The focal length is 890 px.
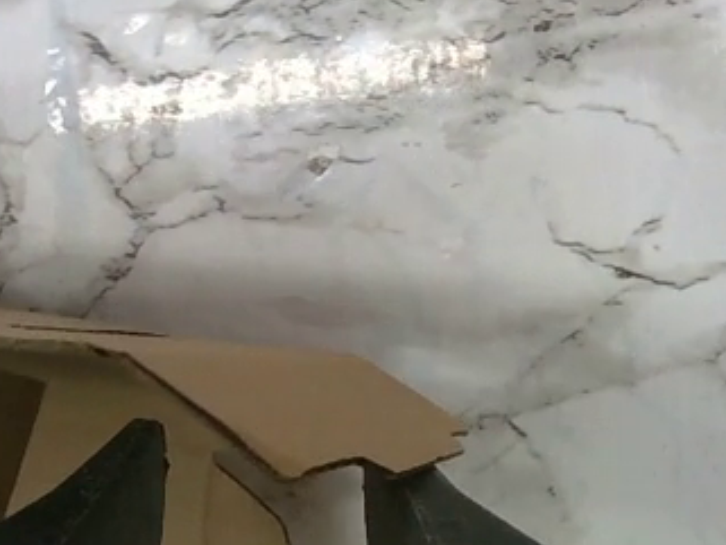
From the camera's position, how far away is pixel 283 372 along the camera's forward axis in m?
0.146

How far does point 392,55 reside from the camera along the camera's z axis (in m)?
0.181

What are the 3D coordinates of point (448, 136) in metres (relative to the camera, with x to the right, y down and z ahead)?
(0.017, -0.027, 0.181)

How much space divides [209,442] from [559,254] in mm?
88

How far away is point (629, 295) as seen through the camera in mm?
176

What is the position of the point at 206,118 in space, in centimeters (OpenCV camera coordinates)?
(-3.4, -3.3, 19.3)

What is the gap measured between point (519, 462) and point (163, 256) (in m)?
0.090

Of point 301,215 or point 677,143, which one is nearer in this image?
point 677,143

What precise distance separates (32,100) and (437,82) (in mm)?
94

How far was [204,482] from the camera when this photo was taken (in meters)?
0.201

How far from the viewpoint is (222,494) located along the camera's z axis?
201 mm

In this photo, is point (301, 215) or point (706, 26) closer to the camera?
point (706, 26)

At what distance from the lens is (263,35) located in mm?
187

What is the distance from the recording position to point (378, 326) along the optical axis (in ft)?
0.623

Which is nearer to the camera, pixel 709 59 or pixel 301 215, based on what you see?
pixel 709 59

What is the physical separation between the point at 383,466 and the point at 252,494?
9.1 centimetres

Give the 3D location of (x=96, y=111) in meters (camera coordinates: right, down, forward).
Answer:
(-0.061, -0.036, 0.199)

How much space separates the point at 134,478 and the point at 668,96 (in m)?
0.117

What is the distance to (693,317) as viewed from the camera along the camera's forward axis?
17.4 centimetres

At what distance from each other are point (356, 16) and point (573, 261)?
6.5 centimetres

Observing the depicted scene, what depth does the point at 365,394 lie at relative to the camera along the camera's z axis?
15.5 cm
